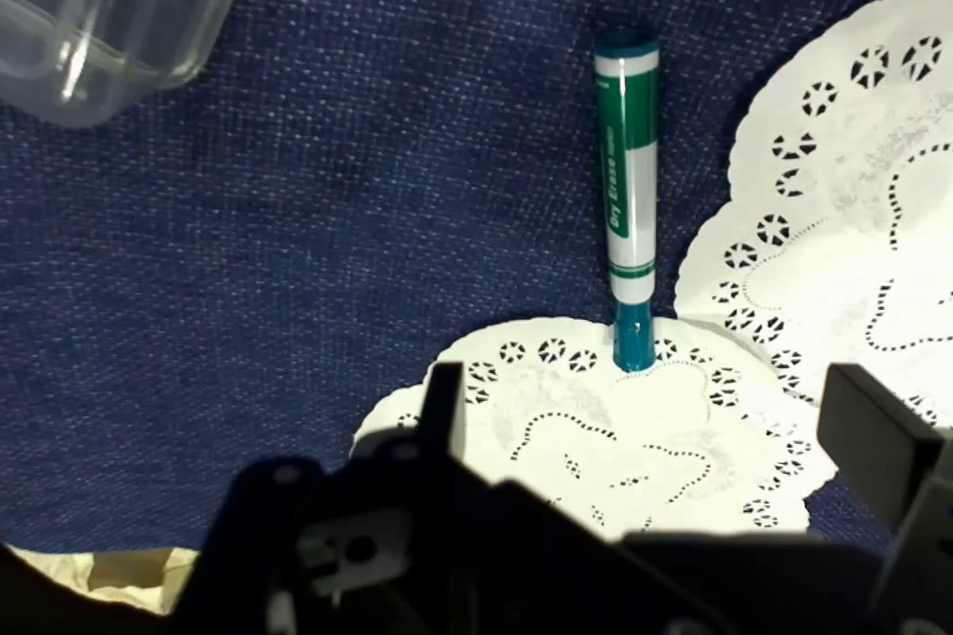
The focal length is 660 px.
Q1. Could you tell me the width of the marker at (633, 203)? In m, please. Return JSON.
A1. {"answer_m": 0.018}

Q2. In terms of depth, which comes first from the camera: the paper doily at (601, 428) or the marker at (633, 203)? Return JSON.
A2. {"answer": "marker"}

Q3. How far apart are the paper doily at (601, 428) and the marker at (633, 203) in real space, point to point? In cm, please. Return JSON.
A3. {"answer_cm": 12.9}

